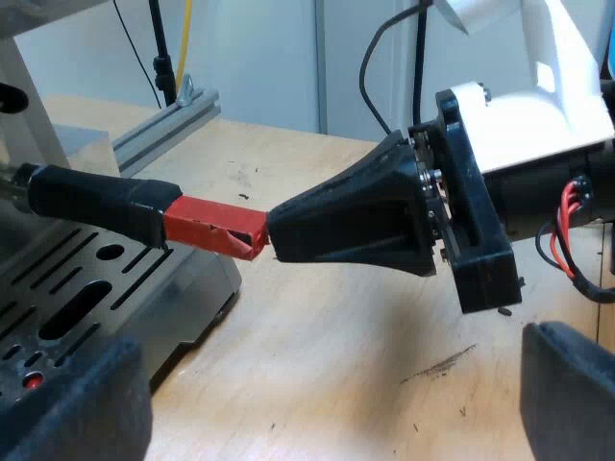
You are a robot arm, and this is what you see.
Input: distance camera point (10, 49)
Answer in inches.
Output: Around 14.6 inches.
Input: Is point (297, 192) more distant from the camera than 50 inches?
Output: No.
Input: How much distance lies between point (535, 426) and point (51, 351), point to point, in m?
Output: Around 0.291 meters.
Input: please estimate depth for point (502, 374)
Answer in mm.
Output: Around 382 millimeters.
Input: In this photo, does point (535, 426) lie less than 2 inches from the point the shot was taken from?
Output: No.
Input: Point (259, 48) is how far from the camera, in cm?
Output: Around 146.7 centimeters.
